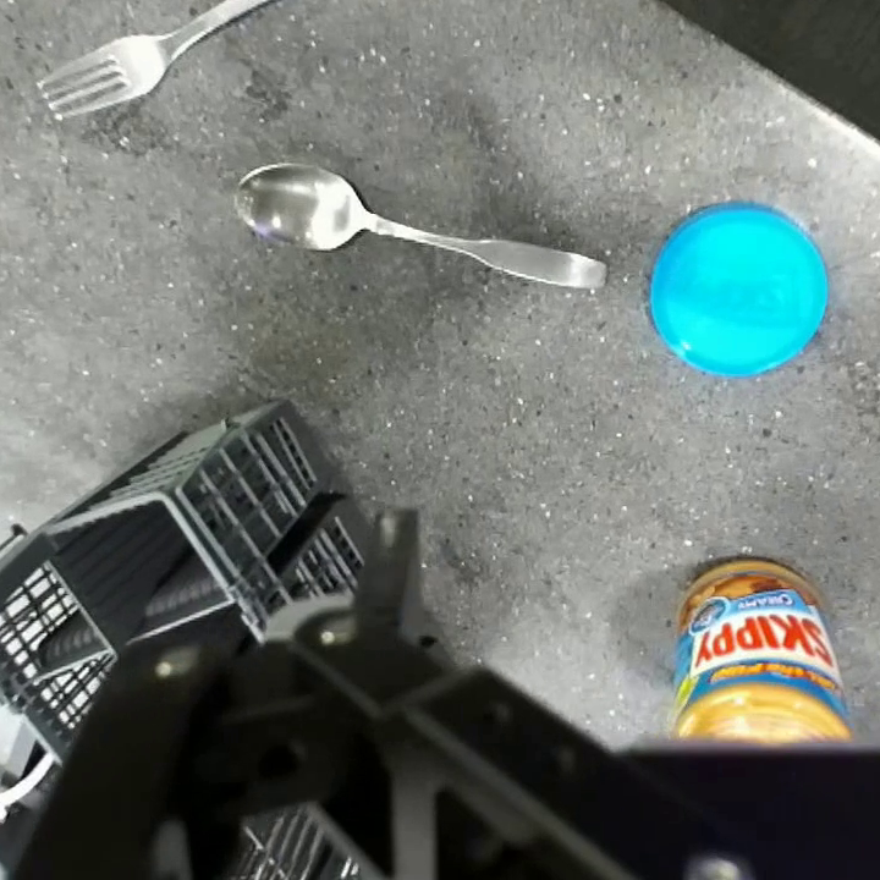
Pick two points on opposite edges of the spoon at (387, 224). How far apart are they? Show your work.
True size ≈ 16.9 cm
Opposite edges: (237, 191), (605, 272)
Size in pixels = √((605 − 237)² + (272 − 191)²) = 377 px
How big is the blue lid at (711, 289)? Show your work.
True size ≈ 7.2 cm
Opposite edges: (650, 289), (826, 289)
Size in pixels = 826 − 650 = 176 px
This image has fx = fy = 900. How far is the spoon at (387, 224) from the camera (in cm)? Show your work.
Depth = focal length × true size / size in pixels = 900 × 16.9 / 377 = 40.3 cm
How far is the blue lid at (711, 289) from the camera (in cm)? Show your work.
Depth = focal length × true size / size in pixels = 900 × 7.2 / 176 = 36.8 cm
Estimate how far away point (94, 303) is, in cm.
46.3
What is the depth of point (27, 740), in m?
0.600
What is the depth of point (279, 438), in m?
0.446
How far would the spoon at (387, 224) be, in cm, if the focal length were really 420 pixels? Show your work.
Depth = focal length × true size / size in pixels = 420 × 16.9 / 377 = 18.8 cm
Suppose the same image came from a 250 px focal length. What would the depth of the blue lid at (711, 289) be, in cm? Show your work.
Depth = focal length × true size / size in pixels = 250 × 7.2 / 176 = 10.2 cm
